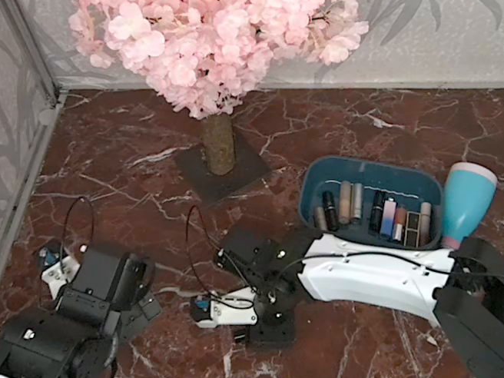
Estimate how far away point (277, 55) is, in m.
0.754
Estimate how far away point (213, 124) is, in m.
0.964
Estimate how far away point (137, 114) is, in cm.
119.4
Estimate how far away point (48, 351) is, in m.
0.485
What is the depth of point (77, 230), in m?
1.010
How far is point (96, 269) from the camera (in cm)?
56.3
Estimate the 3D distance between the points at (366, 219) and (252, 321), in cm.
31.0
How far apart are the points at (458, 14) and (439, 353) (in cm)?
65.1
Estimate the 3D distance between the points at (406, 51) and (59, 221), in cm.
77.1
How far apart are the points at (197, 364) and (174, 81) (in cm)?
44.8
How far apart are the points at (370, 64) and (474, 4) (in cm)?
24.5
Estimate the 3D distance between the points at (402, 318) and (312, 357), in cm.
16.1
